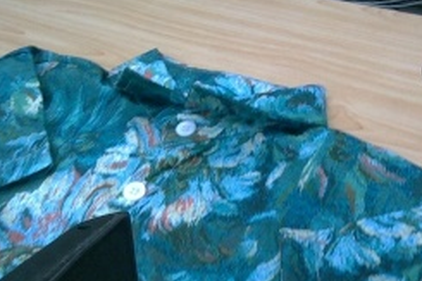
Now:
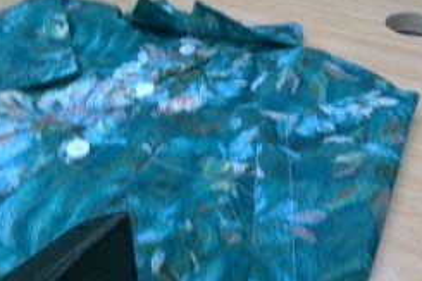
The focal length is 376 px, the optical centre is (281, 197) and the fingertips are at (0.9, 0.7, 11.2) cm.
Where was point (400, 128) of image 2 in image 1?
out of view
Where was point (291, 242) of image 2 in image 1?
out of view
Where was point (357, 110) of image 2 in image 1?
[409, 235]
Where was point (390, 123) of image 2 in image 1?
out of view
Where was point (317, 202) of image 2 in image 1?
out of view
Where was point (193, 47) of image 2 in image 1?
[193, 125]
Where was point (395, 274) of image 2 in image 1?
out of view
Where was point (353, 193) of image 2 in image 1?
out of view
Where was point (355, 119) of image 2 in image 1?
[407, 249]
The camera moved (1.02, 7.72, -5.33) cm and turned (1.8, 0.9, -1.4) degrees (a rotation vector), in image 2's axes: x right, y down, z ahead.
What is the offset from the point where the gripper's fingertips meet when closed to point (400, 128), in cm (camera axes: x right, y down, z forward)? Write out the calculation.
Same point in image 1: out of view, so can't triangulate
Depth by eye ≈ 21.2 cm
Right of the camera = (x - centre x) * depth / focal length = (400 - 281) * 21.2 / 376 = 6.7 cm
Down from the camera = (y - centre y) * depth / focal length = (128 - 197) * 21.2 / 376 = -3.9 cm
From the fingertips = (right, down, depth) - fingertips = (6.7, -3.9, 21.2) - (0.9, 0.7, 11.2) = (5.8, -4.6, 10.0) cm
Is that point where the fingertips would close? no
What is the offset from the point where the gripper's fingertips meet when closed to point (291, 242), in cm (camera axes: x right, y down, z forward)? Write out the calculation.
Same point in image 1: out of view, so can't triangulate
Depth by eye ≈ 17.2 cm
Right of the camera = (x - centre x) * depth / focal length = (291 - 281) * 17.2 / 376 = 0.5 cm
Down from the camera = (y - centre y) * depth / focal length = (242 - 197) * 17.2 / 376 = 2.1 cm
From the fingertips = (right, down, depth) - fingertips = (0.5, 2.1, 17.2) - (0.9, 0.7, 11.2) = (-0.4, 1.4, 6.0) cm
Is that point where the fingertips would close? no
